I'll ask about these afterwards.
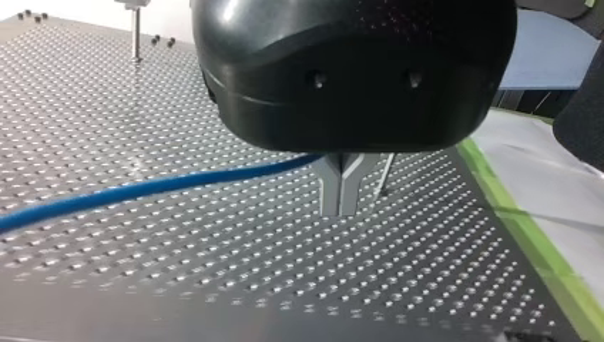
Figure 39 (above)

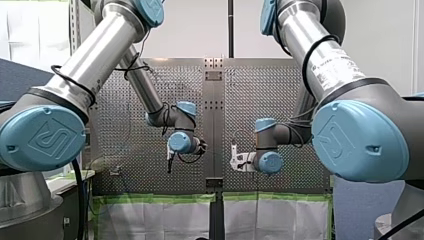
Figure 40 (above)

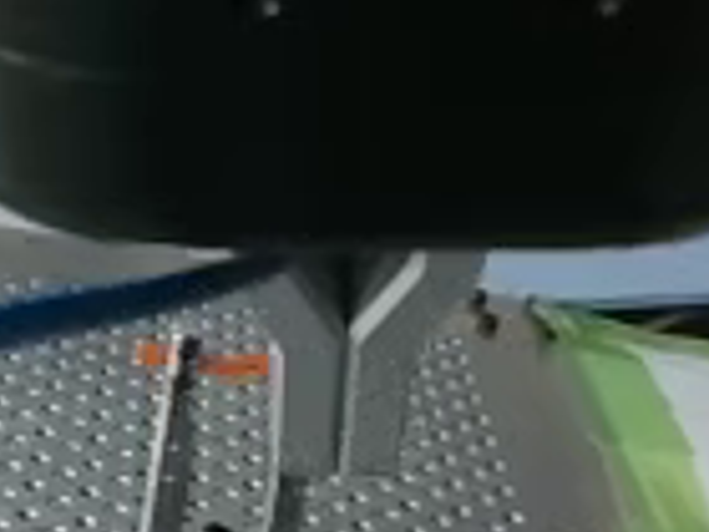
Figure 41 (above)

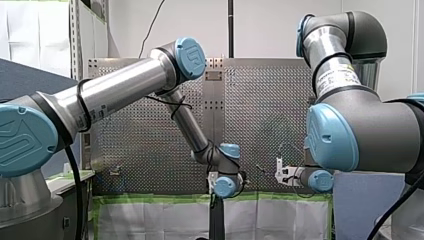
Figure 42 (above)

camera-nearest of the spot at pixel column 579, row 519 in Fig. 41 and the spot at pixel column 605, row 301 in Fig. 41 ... the spot at pixel column 579, row 519 in Fig. 41
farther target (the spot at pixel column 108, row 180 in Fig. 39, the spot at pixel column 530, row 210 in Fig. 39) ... the spot at pixel column 530, row 210 in Fig. 39
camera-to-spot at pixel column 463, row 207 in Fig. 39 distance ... 55.2 centimeters
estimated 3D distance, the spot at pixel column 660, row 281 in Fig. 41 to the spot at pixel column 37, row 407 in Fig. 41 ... 35.7 centimeters
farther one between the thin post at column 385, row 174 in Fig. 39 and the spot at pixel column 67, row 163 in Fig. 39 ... the thin post at column 385, row 174 in Fig. 39
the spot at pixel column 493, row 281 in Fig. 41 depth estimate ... 81.5 centimeters
